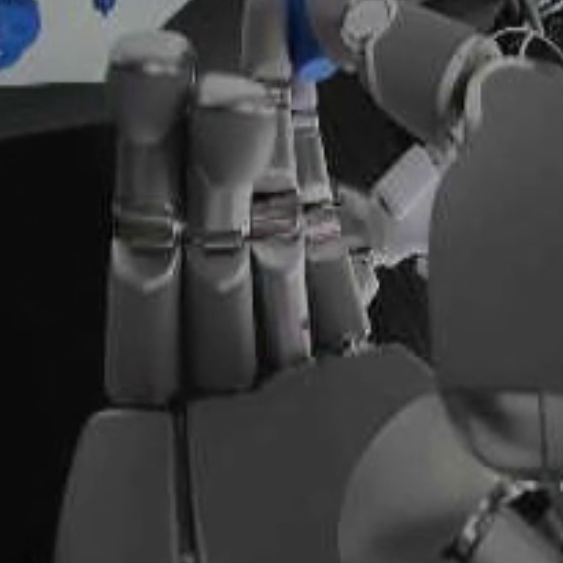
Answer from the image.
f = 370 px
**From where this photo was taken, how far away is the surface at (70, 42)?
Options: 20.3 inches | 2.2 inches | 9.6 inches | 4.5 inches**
9.6 inches

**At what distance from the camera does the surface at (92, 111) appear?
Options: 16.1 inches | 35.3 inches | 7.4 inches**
16.1 inches

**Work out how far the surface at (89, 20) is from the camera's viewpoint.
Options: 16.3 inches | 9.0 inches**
9.0 inches

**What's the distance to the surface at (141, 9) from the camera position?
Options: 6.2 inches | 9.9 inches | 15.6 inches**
9.9 inches

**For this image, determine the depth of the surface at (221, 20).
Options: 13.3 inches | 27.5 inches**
13.3 inches

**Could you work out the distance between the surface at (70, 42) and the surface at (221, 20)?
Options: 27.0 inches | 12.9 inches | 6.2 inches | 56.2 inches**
6.2 inches

